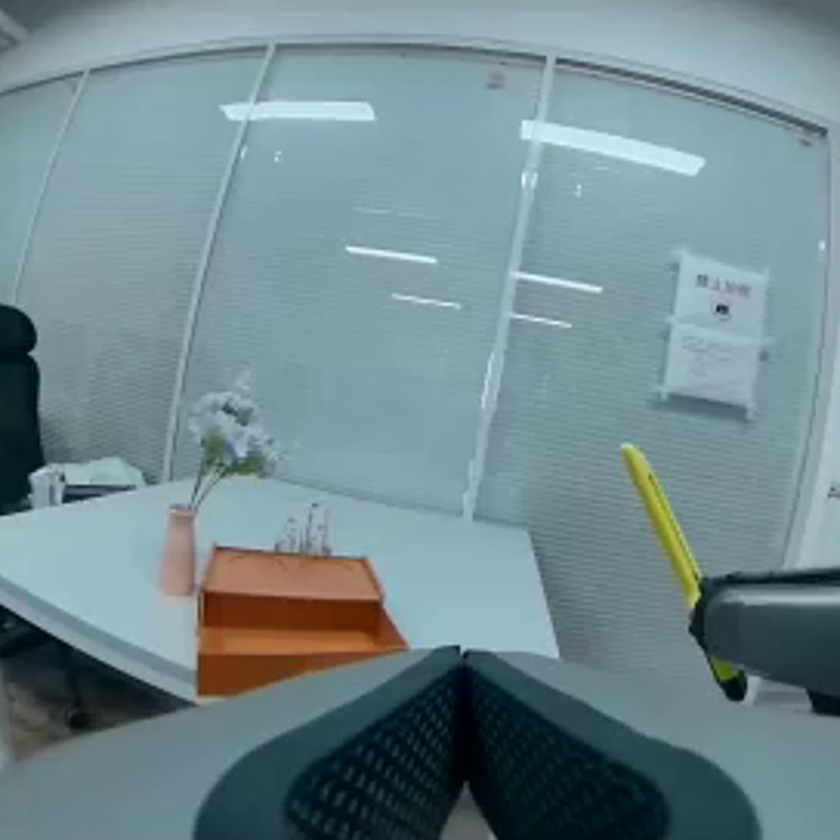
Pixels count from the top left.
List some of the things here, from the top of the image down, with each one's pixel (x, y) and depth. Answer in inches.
- white paper sign: [711, 294], 57.5 in
- white paper sign: [702, 362], 57.4 in
- white flower bouquet: [226, 427], 24.0 in
- pink vase: [177, 548], 23.9 in
- orange box: [264, 619], 22.3 in

